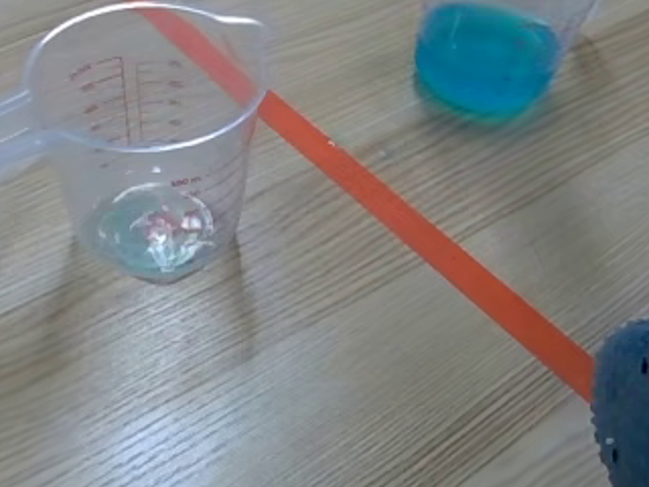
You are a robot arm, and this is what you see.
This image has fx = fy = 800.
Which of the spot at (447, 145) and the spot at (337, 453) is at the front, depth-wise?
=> The nearer one is the spot at (337, 453).
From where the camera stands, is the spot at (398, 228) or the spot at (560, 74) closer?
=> The spot at (398, 228), I think.
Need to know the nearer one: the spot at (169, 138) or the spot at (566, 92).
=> I'd say the spot at (169, 138).
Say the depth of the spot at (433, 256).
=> Roughly 38.0 centimeters from the viewpoint.
